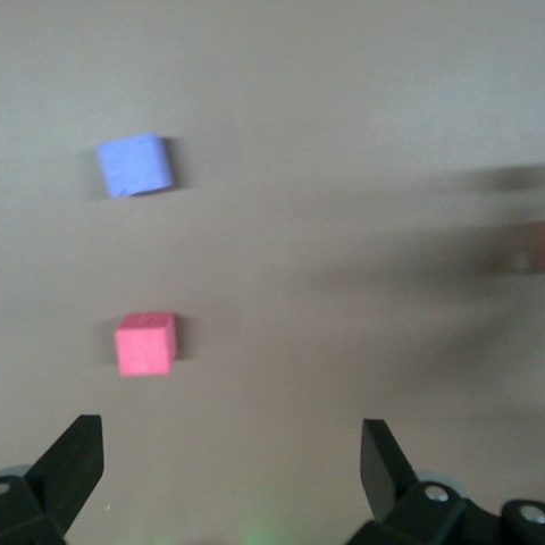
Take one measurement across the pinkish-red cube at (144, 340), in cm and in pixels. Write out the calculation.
Real span ≈ 7.8 cm
Opposite edges: (144, 312), (146, 374)
Span in pixels = sqrt((146 - 144)^2 + (374 - 312)^2) = 62 px
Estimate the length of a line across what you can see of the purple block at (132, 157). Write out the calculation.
Real span ≈ 5.8 cm
Opposite edges: (128, 138), (141, 192)
Span in pixels = sqrt((141 - 128)^2 + (192 - 138)^2) = 56 px
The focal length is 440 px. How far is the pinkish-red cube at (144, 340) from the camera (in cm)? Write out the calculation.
Distance = focal length * real span / span in pixels = 440 * 7.8 / 62 = 55.4 cm
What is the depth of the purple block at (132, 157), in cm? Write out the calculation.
Distance = focal length * real span / span in pixels = 440 * 5.8 / 56 = 45.6 cm
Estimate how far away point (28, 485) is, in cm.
11.0
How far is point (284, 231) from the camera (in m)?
0.557
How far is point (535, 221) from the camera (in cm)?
57.1
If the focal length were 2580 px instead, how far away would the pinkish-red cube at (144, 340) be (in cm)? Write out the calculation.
Distance = focal length * real span / span in pixels = 2580 * 7.8 / 62 = 324.6 cm
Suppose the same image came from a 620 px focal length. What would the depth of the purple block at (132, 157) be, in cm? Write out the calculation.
Distance = focal length * real span / span in pixels = 620 * 5.8 / 56 = 64.2 cm
